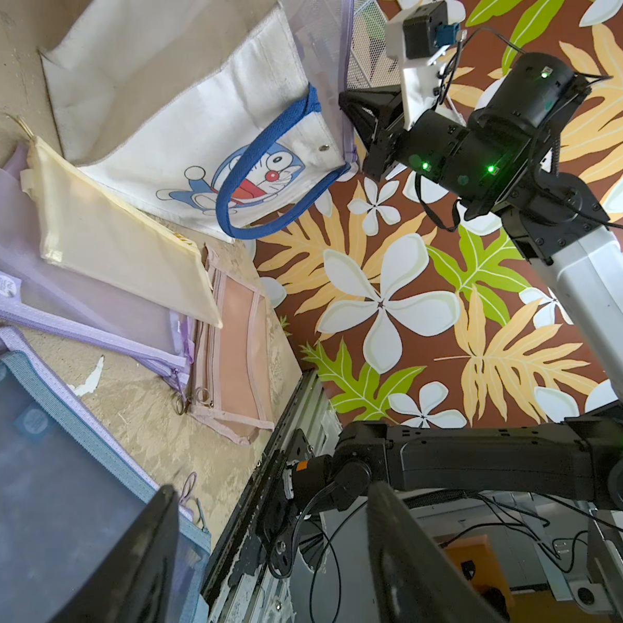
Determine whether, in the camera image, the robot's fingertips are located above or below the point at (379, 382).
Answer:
Below.
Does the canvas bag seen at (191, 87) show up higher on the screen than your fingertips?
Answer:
Yes.
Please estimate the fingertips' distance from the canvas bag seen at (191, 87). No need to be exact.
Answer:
0.32 m.
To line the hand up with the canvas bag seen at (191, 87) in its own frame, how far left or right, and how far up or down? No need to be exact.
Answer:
Left by 0.07 m, up by 0.11 m.
